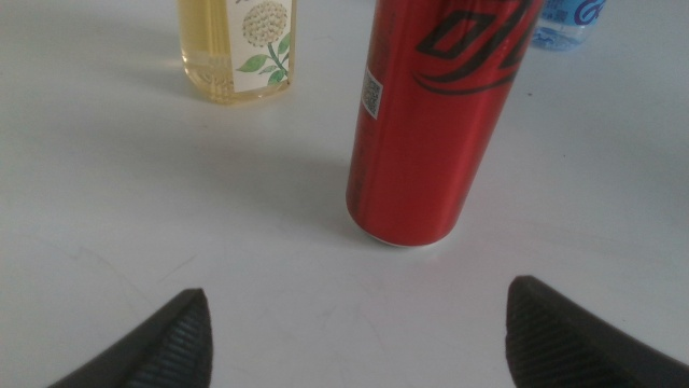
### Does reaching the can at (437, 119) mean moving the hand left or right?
Right.

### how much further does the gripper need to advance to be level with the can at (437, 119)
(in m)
0.081 m.

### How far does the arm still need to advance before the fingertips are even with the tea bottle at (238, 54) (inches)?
7.8 in.

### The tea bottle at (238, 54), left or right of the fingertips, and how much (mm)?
66 mm to the left.

